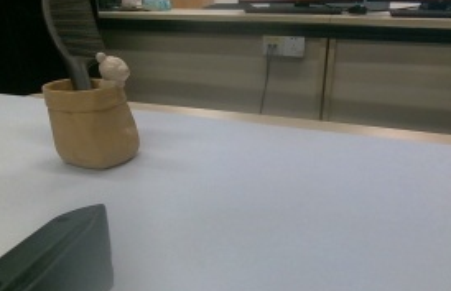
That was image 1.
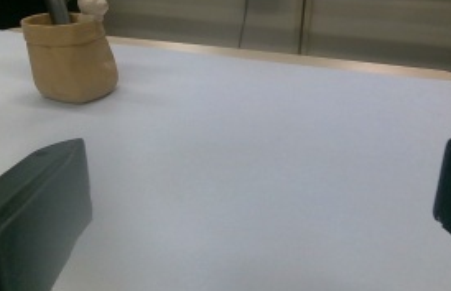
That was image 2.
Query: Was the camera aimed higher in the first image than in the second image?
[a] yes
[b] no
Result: a
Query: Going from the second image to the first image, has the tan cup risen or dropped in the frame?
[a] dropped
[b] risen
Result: a
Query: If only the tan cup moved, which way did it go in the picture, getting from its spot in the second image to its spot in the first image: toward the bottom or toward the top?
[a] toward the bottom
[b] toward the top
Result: a
